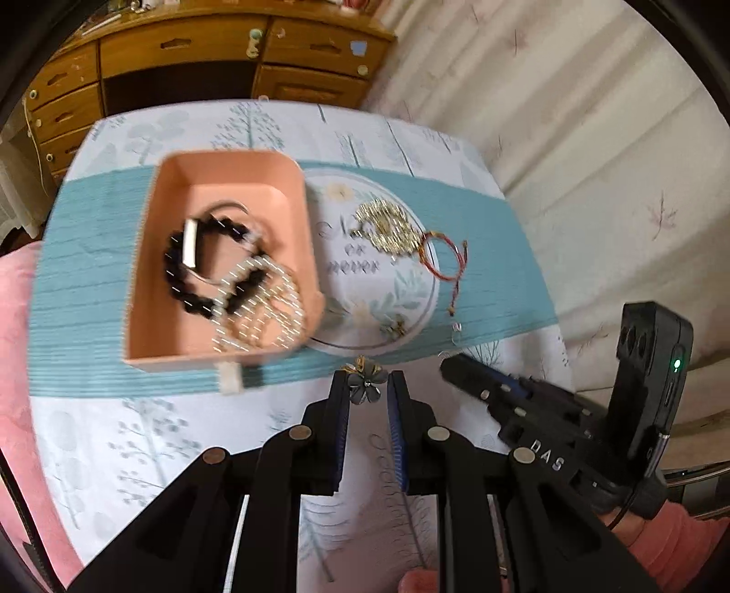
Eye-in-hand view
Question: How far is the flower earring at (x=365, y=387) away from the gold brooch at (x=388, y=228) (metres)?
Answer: 0.202 m

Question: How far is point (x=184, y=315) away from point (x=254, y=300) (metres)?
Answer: 0.058 m

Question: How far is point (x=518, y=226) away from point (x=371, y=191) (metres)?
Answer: 0.283 m

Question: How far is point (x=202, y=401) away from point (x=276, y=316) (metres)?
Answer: 0.087 m

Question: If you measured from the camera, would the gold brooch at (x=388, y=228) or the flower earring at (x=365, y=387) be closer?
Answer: the flower earring

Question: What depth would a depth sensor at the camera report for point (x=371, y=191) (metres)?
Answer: 0.303 m

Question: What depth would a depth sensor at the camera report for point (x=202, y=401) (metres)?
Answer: 0.172 m

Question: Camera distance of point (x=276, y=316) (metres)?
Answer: 0.209 m

